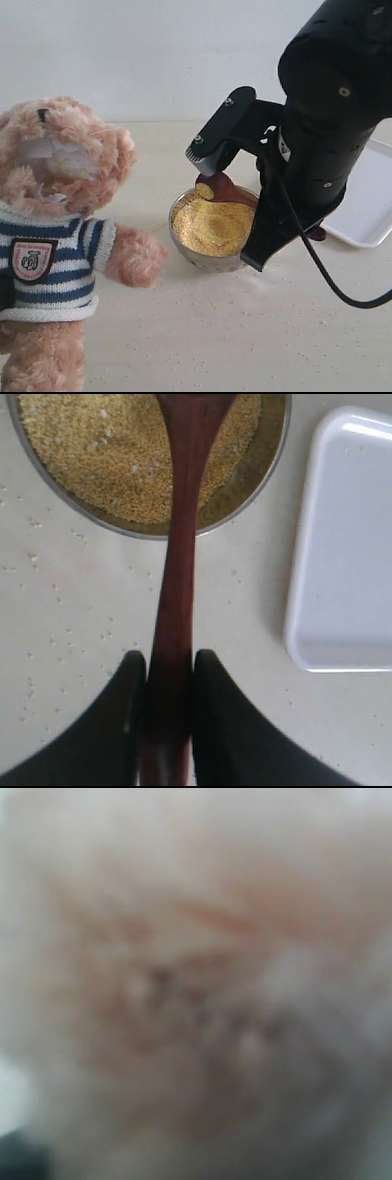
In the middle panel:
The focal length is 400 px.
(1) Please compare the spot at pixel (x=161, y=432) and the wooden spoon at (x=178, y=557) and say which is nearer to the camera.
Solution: wooden spoon at (x=178, y=557)
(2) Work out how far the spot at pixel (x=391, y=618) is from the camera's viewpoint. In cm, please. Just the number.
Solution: 35.8
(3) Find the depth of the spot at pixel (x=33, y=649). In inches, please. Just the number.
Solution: 9.8
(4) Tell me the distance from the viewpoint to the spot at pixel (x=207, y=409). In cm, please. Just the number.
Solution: 12.0
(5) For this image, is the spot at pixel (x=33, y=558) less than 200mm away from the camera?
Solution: no
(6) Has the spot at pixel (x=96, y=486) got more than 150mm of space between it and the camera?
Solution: yes
